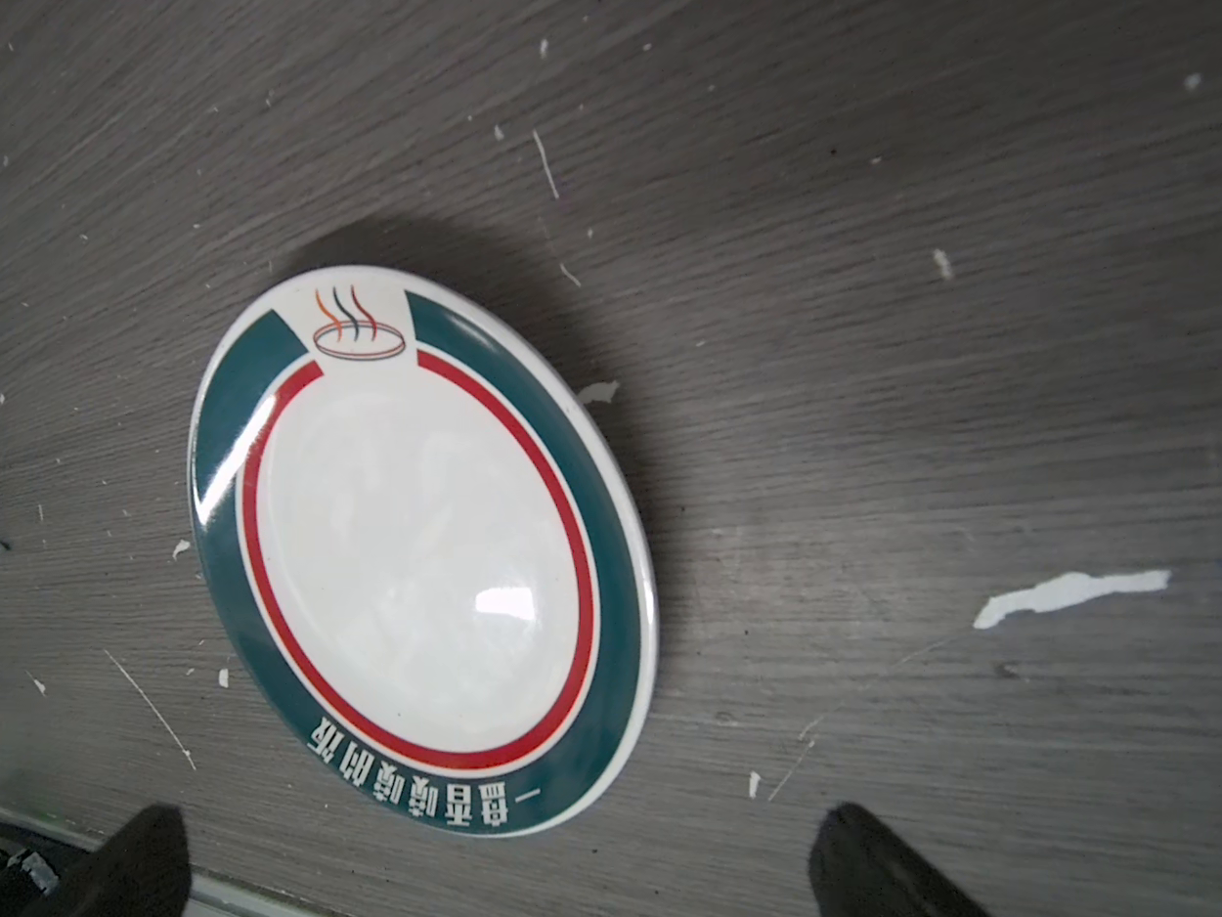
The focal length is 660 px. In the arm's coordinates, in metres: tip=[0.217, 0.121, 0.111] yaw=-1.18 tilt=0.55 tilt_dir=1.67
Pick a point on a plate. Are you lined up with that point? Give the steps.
Plate: pixel (420, 539)
Where the gripper would land: (707, 559)
Offset right in the image: about -0.090 m
Offset up in the image: about -0.012 m (measured parallel to the ground, though from here the point appears above the landing spot)
Image right, in the arm's axes = (cos(yaw), sin(yaw)) = (cos(-1.18), sin(-1.18)) = (0.381, -0.925)
Image up, in the arm's axes = (-sin(yaw), cos(yaw)) = (0.925, 0.381)
Move = offset right * image right + offset up * image up = -0.090 * (0.381, -0.925) + (-0.012) * (0.925, 0.381) = (-0.045, 0.079) m
Goal = tip + move = (0.217, 0.121) + (-0.045, 0.079) = (0.172, 0.200) m
Distance to move = sqrt((-0.045)^2 + 0.079^2) = 0.091 m
Lined up (within 0.02 m)? 0.091 >= 0.02, so no
